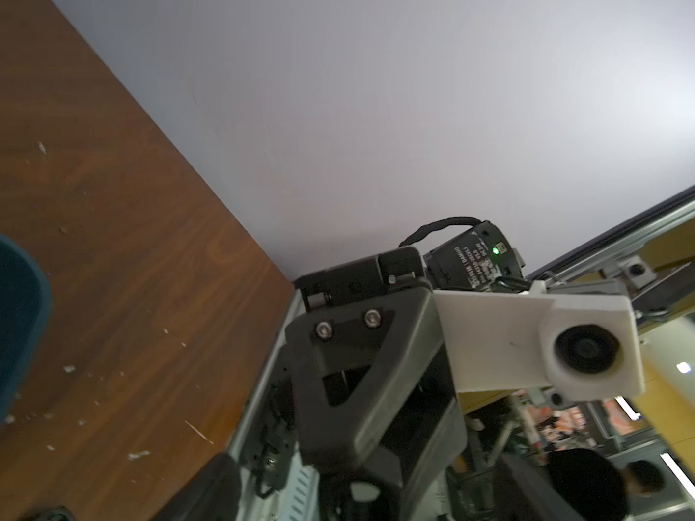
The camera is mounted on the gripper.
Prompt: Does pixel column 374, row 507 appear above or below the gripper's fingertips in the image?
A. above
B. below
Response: B

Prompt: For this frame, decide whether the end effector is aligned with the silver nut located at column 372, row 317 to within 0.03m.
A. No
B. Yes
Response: B

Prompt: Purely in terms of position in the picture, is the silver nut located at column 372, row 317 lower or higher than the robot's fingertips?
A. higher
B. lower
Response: A

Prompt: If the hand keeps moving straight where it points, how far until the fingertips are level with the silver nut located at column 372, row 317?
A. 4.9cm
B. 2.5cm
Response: A

